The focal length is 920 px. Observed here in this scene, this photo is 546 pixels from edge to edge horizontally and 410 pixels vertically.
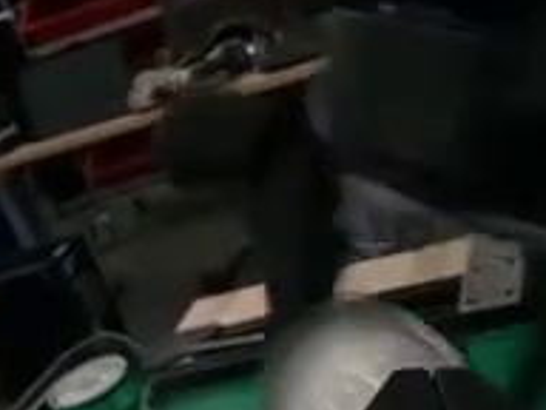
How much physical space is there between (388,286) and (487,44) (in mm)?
620

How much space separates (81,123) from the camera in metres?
2.866

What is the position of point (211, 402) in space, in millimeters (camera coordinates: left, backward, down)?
(51, -781, 169)

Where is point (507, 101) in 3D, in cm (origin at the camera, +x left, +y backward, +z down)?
(-6.2, -24.0, -2.7)

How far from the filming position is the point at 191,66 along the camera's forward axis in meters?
2.782

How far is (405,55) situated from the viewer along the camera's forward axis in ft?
0.782

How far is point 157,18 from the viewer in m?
3.581

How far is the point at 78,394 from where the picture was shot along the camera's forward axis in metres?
0.585

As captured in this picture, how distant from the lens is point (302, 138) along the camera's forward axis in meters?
0.302

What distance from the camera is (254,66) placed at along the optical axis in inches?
105.68

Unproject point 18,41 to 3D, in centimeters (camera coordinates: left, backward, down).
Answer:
(104.5, -393.4, -67.1)

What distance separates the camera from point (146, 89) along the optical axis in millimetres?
2784

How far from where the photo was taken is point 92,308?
2.684 m

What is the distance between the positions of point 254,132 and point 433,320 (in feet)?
1.575
